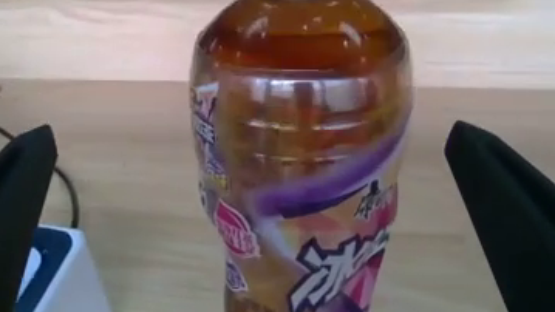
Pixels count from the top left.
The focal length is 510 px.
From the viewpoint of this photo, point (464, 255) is 296 mm away.
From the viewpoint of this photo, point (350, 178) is 122 mm away.
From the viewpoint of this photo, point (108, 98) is 466 mm away.
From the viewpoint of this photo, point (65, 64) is 493 mm away.
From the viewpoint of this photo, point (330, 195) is 122 mm away.
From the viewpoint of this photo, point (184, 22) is 450 mm away.
